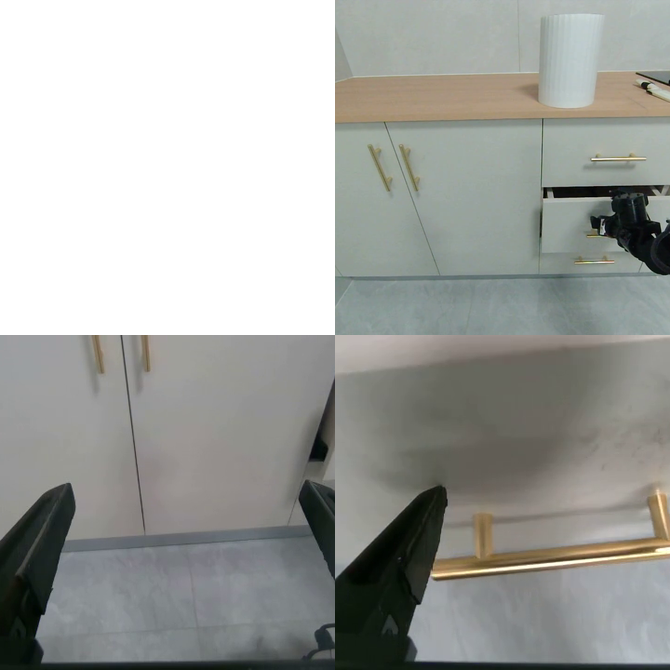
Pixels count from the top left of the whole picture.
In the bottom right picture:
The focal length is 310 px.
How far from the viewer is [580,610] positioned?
22.5 cm

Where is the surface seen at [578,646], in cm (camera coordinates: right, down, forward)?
(5.5, 10.5, 21.6)

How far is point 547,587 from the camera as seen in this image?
236 mm

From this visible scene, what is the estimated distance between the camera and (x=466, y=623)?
0.775 ft

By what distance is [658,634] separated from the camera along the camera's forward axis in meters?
0.21

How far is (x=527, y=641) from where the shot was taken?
0.22m

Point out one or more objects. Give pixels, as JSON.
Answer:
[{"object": "slim gold bar handle", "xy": [563, 557]}]

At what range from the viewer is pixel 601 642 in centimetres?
21.4

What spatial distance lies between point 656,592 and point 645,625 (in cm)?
2.6

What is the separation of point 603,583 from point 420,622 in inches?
5.66

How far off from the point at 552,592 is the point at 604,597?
0.132 ft

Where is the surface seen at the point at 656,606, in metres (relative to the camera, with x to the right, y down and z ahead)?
(0.115, 0.078, 0.216)

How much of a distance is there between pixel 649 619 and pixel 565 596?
6.4 centimetres

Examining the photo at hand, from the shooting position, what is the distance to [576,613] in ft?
0.74

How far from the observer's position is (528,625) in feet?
0.75
